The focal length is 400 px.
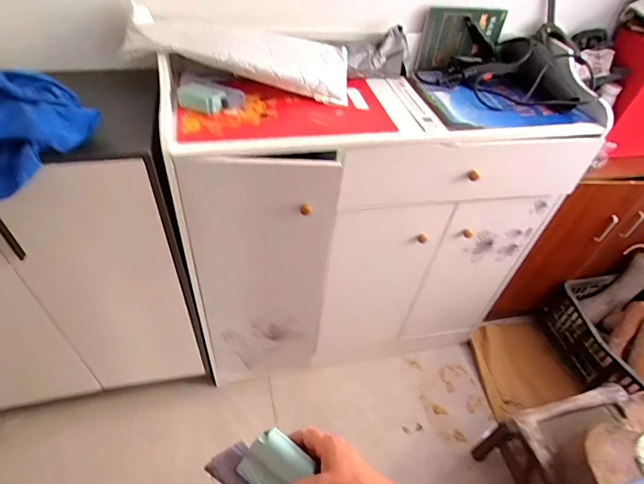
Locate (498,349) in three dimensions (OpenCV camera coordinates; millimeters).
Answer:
(754, 461, 1726)

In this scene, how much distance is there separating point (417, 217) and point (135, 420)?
112.6 cm

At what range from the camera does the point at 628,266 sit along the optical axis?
185.9 centimetres

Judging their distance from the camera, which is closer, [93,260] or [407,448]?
[93,260]

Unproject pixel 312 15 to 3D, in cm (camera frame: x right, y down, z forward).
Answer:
(-2.2, -55.4, 99.1)

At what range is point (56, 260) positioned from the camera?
102.5 cm

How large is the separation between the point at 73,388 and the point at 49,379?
7.3 cm

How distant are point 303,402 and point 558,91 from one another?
126.7 cm

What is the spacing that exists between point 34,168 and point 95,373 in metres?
0.818

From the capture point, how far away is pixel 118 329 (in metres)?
1.181

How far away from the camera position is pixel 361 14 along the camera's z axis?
96.2 centimetres

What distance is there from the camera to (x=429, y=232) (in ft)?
3.836

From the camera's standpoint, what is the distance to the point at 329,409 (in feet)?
4.578

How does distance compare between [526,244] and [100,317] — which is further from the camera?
[526,244]

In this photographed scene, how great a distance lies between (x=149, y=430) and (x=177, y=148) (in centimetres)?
104.1

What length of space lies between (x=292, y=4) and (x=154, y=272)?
0.770 metres

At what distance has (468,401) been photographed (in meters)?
1.532

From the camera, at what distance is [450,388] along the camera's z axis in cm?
155.6

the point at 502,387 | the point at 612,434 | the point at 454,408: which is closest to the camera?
the point at 612,434

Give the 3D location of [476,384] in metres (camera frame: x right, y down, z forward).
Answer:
(0.617, 0.566, 1.608)

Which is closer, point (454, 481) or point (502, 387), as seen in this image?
point (454, 481)

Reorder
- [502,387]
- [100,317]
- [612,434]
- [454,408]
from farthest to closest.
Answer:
[502,387], [454,408], [100,317], [612,434]

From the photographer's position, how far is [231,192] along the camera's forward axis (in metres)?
1.006
